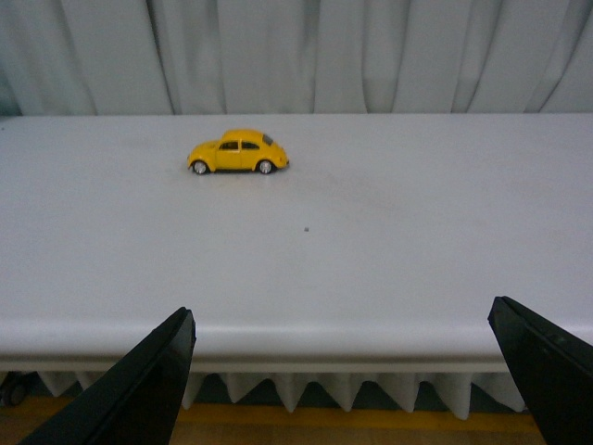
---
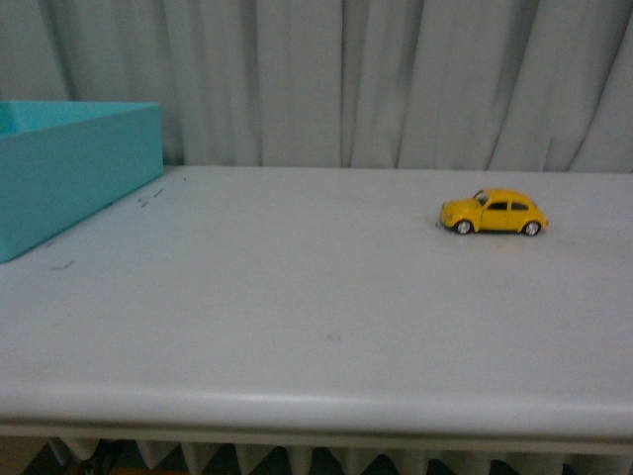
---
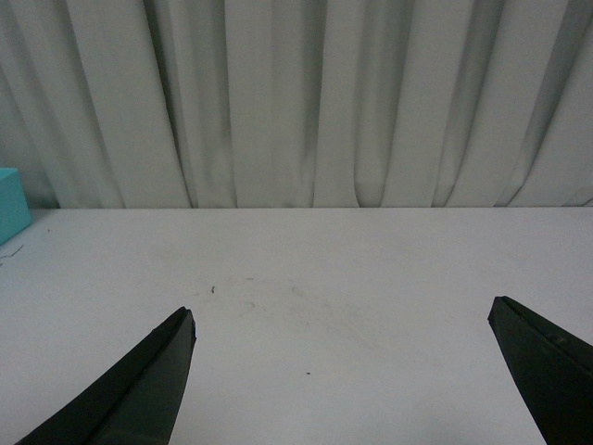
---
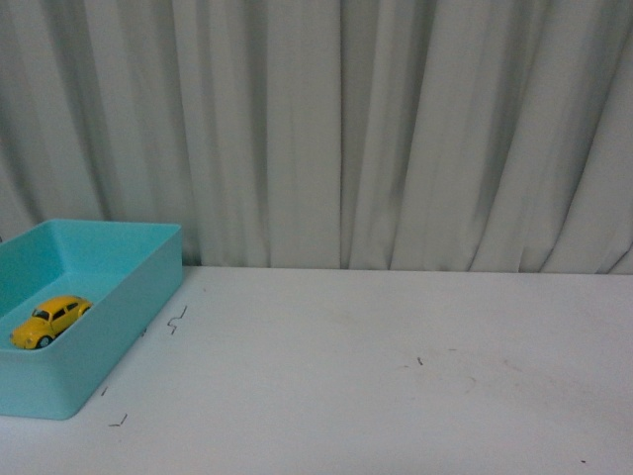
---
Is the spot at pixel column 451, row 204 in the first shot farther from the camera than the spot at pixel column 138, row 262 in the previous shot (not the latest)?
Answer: nope
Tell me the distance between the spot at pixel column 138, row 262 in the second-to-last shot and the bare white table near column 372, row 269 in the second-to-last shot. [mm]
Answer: 349
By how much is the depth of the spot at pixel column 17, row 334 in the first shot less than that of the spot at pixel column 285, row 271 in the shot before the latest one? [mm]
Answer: 259
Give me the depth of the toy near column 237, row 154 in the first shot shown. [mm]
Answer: 469
